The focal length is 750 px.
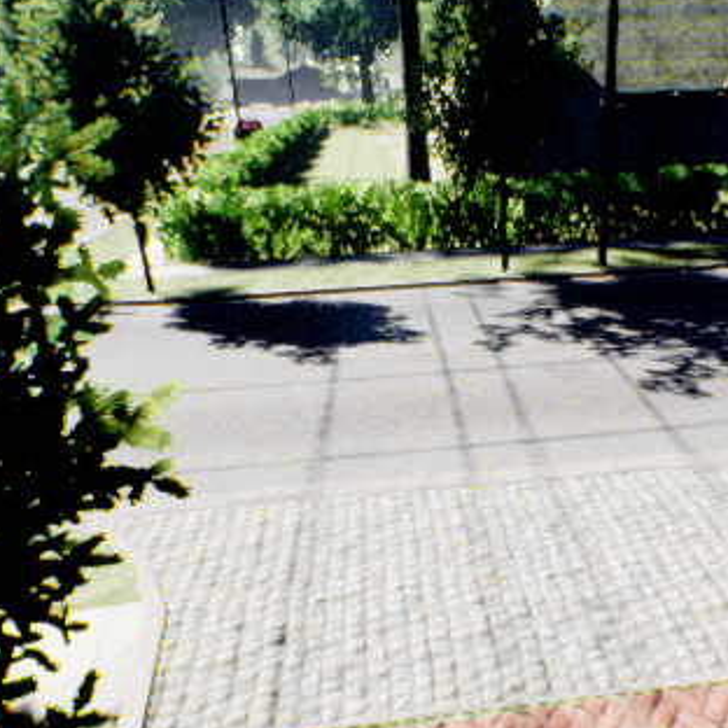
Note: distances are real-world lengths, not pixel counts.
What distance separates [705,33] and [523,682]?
3122 centimetres

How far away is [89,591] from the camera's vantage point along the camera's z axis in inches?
285

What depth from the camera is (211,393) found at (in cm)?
1194

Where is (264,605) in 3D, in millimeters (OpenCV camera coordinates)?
(-874, 2198, 6798)

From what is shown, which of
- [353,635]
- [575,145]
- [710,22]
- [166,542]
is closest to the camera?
[353,635]

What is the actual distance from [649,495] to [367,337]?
281 inches

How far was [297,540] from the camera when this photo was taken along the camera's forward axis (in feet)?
25.5

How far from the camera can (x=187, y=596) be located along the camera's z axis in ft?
23.2

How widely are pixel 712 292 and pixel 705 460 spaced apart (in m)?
7.76

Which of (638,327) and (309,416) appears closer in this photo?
(309,416)

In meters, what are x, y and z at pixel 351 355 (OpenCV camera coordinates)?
(-0.17, -0.10, 13.04)

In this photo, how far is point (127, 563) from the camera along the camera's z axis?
761 centimetres

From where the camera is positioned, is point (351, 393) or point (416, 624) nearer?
point (416, 624)

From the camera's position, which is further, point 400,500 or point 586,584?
point 400,500

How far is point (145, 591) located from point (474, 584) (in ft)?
10.00

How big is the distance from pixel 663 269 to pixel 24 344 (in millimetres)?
16409

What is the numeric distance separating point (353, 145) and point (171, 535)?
4854cm

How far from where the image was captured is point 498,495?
8.19 m

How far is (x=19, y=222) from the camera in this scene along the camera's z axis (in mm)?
3457

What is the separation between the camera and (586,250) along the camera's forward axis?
744 inches

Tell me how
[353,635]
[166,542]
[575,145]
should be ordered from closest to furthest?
[353,635], [166,542], [575,145]

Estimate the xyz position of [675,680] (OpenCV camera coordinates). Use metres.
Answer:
(2.42, 2.47, 5.39)

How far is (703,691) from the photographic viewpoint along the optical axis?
524 centimetres
